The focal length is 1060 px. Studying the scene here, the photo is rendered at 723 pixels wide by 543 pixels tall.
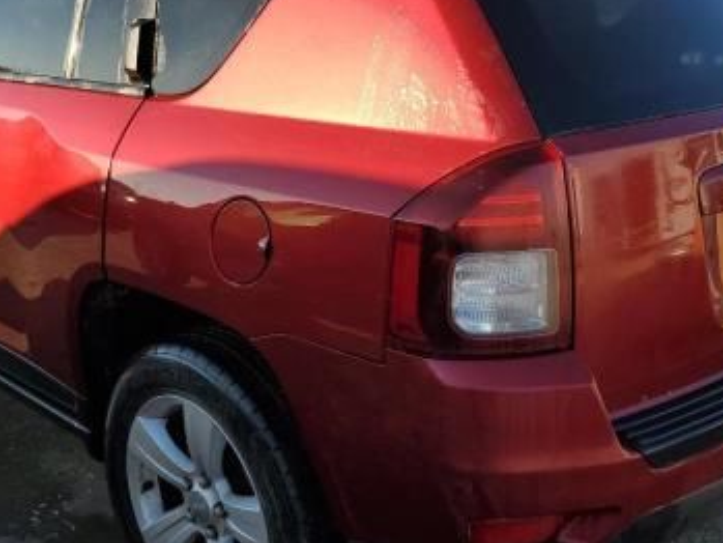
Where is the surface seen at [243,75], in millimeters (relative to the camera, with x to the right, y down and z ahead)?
(-255, -423, 2266)

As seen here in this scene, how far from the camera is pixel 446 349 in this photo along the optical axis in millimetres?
1913

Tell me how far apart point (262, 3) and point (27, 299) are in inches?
45.1

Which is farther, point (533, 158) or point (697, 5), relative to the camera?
point (697, 5)

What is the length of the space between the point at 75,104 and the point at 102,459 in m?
0.99

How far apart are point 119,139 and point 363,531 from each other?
1063mm

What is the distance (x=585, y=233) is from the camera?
1942mm

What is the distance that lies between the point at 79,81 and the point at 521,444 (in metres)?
1.49

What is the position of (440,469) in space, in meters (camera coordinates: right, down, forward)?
(0.14, 0.36, 1.95)

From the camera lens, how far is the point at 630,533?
206 centimetres

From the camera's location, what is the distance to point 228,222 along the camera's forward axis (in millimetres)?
2187

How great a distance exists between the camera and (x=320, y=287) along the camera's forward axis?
2031 millimetres

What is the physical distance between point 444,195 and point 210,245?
1.91ft

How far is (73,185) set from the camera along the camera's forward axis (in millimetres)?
2581

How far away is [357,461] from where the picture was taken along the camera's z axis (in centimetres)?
206

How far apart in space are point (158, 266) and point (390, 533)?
2.56 feet

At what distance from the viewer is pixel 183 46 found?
7.95ft

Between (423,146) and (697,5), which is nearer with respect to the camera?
(423,146)

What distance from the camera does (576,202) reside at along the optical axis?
6.31 feet

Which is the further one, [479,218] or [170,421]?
[170,421]

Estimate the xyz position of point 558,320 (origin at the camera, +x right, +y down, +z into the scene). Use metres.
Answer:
(0.36, 0.09, 1.95)
